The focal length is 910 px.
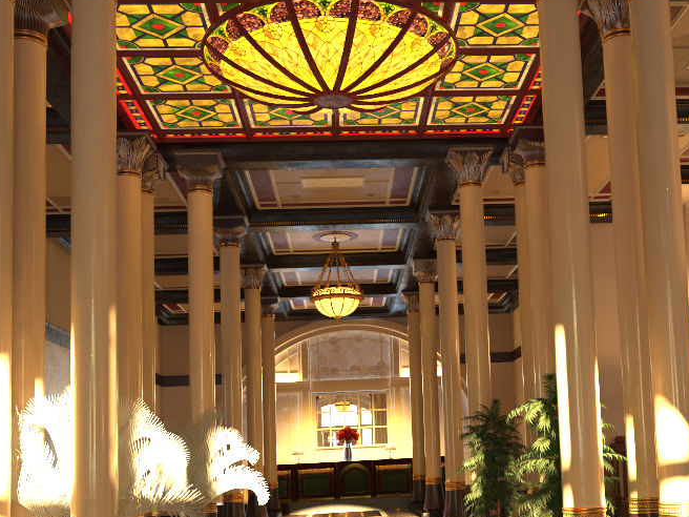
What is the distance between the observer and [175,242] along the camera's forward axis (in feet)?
65.8

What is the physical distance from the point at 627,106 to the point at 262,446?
1351 centimetres

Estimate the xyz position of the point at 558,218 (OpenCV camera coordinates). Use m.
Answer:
(1.81, -0.34, 7.67)

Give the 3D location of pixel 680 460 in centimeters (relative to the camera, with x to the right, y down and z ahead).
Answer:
(279, 165, 717)

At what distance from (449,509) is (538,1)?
33.3ft

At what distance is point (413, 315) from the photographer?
24.8 m

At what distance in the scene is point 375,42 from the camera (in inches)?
399

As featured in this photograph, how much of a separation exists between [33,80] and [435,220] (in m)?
9.29

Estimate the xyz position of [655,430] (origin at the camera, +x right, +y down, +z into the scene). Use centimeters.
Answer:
(265, 144, 739)

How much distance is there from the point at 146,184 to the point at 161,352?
16.4m

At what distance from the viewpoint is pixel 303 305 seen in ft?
92.8

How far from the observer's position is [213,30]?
10.4 meters

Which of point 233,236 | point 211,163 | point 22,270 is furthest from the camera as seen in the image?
point 233,236

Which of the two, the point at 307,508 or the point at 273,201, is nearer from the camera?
the point at 273,201

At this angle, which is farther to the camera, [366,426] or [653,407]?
[366,426]

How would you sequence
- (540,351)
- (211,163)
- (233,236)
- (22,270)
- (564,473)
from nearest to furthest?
(564,473), (22,270), (540,351), (211,163), (233,236)

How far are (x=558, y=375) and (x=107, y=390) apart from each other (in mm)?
3655

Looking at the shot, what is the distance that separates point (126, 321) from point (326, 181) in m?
5.05

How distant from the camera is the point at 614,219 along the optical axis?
8622 millimetres

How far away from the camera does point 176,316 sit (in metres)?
28.9

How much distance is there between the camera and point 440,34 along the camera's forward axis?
1043 centimetres

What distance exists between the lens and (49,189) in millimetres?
16231

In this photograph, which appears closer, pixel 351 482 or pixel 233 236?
pixel 233 236
